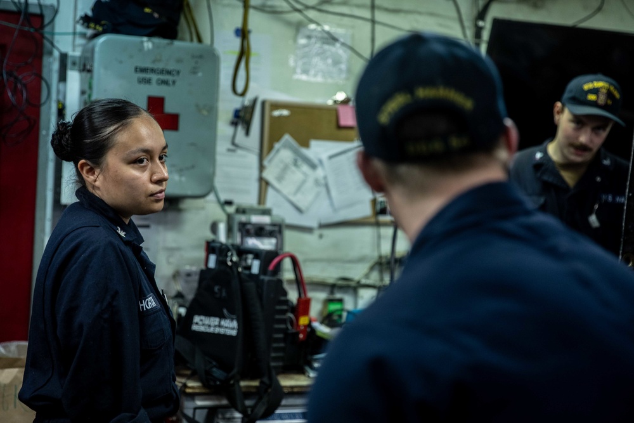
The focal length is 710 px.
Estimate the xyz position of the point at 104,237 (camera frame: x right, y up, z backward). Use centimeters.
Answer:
(-47, -6, -159)

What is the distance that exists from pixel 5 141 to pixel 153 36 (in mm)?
850

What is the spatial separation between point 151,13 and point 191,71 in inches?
12.5

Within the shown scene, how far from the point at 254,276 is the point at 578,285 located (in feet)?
7.86

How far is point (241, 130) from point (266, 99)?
21 centimetres

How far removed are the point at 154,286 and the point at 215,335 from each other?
1.18 meters

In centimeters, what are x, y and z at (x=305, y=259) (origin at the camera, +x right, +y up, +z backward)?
(-6, -26, -382)

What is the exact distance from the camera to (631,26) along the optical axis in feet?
13.7

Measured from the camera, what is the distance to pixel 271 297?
9.79ft

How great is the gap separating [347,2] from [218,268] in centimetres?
172

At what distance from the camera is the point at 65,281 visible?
1.56 meters

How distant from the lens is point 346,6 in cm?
382

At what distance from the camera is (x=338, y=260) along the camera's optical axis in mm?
3873

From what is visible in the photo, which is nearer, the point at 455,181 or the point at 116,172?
the point at 455,181

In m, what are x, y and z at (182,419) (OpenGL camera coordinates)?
(-0.57, -0.88, -3.00)

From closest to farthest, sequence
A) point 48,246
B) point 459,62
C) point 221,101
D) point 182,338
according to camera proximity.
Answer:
point 459,62 → point 48,246 → point 182,338 → point 221,101

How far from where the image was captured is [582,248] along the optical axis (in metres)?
0.77

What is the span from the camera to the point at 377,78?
79 cm

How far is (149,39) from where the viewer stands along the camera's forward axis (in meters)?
3.20

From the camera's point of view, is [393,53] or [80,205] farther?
[80,205]

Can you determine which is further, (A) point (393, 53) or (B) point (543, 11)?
(B) point (543, 11)

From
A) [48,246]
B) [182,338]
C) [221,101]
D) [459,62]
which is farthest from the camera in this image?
[221,101]

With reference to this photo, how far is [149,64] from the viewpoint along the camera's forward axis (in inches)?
126
